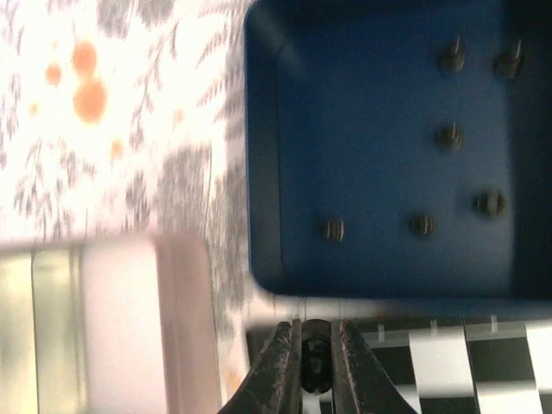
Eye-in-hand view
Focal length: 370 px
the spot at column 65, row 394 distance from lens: 0.278 m
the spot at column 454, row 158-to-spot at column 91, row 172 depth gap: 0.115 m
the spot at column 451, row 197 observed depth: 0.226 m
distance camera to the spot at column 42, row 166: 0.364 m
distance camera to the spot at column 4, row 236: 0.380 m
